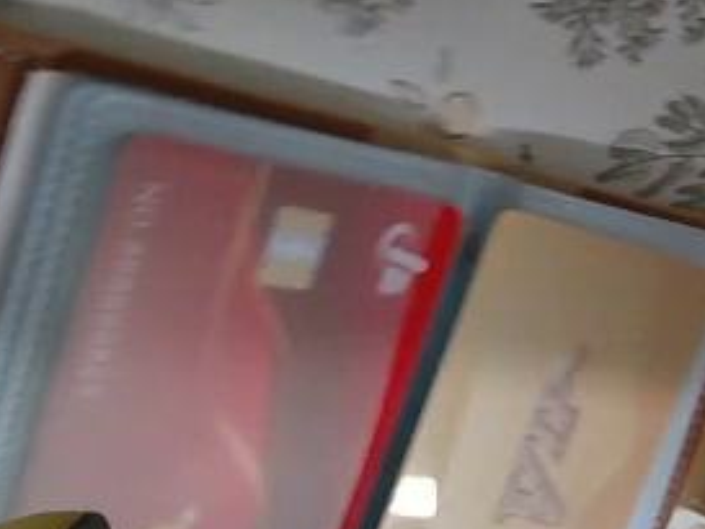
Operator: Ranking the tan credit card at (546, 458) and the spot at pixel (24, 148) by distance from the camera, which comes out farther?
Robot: Probably the tan credit card at (546, 458).
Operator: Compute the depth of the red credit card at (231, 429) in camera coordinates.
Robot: Roughly 14cm.
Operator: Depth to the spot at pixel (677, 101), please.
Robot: I'd estimate 18cm.
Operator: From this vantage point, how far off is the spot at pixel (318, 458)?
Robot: 15cm or so.
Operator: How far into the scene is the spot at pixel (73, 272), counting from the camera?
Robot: Depth: 12cm.
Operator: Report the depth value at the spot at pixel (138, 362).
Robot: Roughly 13cm.
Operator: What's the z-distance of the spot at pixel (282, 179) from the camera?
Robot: Somewhere near 13cm.
